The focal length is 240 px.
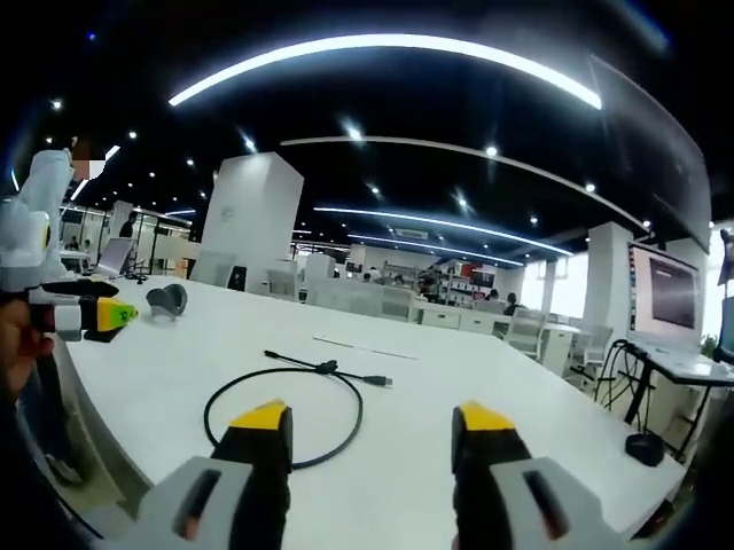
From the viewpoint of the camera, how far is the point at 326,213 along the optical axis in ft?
19.58

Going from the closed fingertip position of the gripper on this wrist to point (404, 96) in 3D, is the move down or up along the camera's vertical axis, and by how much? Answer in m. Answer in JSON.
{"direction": "up", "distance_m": 2.251}

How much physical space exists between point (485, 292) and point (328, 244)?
405.9 cm

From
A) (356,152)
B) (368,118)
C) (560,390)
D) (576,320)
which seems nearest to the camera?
(560,390)

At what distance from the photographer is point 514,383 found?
19.41 inches

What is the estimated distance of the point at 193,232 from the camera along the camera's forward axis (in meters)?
3.02

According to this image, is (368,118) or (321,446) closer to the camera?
(321,446)

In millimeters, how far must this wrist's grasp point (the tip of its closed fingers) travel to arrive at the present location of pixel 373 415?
232

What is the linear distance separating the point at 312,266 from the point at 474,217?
400.4 centimetres

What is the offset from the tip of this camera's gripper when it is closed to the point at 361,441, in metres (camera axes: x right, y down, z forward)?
(-0.020, 0.125, 0.125)

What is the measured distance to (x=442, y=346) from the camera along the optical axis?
83.6 centimetres

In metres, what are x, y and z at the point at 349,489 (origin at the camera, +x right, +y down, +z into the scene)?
(-0.019, 0.183, 0.169)

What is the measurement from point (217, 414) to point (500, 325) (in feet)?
9.86

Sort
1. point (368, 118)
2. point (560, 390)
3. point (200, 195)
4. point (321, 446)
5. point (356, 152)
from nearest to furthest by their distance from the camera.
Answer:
point (321, 446)
point (560, 390)
point (368, 118)
point (356, 152)
point (200, 195)

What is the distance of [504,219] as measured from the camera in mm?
4658

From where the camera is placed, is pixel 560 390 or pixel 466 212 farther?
pixel 466 212

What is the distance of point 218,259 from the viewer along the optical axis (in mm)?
1568

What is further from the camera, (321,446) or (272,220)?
(272,220)

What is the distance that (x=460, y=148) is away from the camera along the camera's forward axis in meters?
2.41

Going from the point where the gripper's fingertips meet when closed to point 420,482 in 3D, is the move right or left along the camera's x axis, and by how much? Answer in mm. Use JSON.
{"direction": "right", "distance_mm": 40}

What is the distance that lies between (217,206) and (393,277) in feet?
14.03

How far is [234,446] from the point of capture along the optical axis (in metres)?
0.07

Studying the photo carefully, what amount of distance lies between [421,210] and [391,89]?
3.50m

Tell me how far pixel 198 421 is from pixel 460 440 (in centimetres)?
28.5

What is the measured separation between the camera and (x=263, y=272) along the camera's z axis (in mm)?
3267

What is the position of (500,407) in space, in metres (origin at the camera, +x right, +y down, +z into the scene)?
(0.244, 0.213, 0.365)

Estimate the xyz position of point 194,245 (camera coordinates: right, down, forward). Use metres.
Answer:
(-2.744, -0.742, 3.015)
